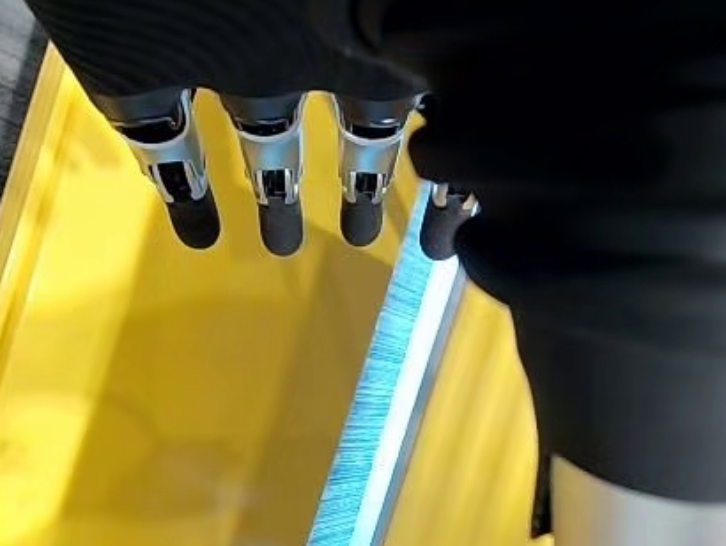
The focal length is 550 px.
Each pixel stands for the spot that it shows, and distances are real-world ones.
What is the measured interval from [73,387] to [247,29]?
0.314m

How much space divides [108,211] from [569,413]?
1.073 ft

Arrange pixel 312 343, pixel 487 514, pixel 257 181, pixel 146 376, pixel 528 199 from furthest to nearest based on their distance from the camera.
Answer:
pixel 312 343 > pixel 146 376 > pixel 257 181 > pixel 487 514 > pixel 528 199

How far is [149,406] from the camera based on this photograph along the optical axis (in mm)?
370

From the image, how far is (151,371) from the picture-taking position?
36.7 cm

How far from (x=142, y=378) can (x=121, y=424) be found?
0.113 ft

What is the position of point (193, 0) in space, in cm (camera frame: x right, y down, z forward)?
(-2.1, -3.3, 7.4)

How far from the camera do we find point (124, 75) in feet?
0.298

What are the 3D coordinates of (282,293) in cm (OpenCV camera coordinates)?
(-6.6, 1.7, 45.2)

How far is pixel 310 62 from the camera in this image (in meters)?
0.085

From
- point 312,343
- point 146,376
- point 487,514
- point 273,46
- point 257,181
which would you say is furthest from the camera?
point 312,343

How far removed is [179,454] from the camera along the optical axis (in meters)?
0.395

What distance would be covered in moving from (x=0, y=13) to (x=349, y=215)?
0.400 m

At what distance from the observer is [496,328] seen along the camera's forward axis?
123 mm

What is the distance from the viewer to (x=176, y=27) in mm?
79

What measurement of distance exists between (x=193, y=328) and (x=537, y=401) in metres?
0.357

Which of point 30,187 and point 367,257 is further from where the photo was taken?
point 367,257

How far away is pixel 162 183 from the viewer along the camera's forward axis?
0.145 m

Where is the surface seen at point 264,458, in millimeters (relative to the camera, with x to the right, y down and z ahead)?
(-87, 163, 467)

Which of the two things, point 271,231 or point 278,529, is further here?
point 278,529

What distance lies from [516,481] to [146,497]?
0.334 metres

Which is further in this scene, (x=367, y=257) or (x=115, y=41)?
(x=367, y=257)

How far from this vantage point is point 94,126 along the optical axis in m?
0.322
